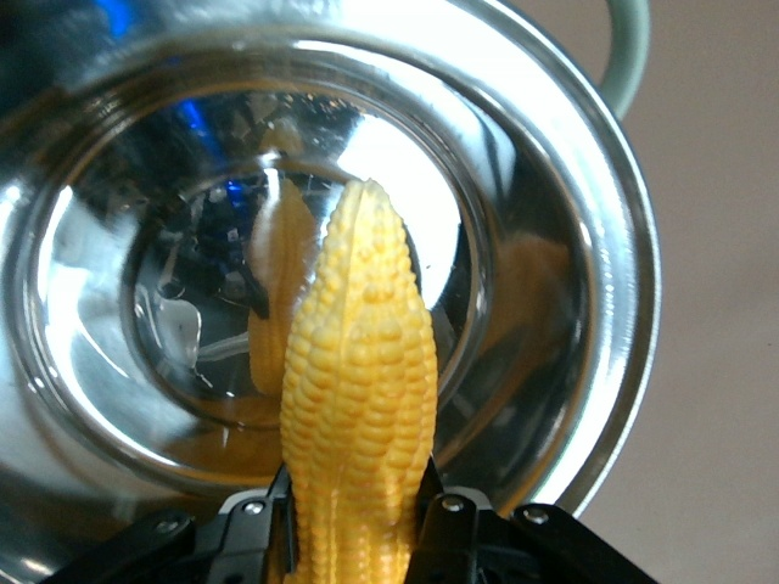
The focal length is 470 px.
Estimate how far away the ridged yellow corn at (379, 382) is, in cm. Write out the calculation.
True span ≈ 4.2 cm
Endpoints: (282, 382), (437, 382)
Span in the image = 437 - 282 = 155 px
Distance = focal length × true span / span in the image = 470 × 4.2 / 155 = 12.7 cm
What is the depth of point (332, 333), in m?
0.118
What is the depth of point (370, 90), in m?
0.153
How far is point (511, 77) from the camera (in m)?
0.130
